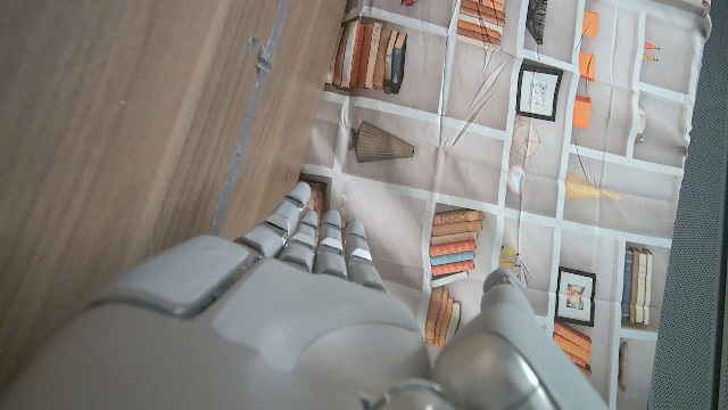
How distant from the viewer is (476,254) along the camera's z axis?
0.54 meters

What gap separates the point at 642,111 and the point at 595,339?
0.50 m

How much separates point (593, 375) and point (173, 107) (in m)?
0.83

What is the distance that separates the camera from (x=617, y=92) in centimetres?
58.0

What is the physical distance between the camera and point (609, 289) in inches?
22.39

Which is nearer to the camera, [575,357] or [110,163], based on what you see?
[110,163]

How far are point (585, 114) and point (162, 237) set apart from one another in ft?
2.54

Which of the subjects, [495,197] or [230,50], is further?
[495,197]

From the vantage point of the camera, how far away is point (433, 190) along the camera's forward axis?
1.729 ft

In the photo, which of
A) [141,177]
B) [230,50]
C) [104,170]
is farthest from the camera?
[230,50]

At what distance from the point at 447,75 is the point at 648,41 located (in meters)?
0.50

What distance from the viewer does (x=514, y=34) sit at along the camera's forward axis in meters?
0.55

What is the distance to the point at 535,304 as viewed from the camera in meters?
0.55

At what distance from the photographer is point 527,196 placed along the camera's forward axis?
55.0 centimetres

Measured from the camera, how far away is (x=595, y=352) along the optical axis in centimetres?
56.1

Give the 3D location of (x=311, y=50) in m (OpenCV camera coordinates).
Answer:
(-0.085, -0.223, 0.374)

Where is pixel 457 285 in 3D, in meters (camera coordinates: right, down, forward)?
(0.184, 0.136, 0.522)
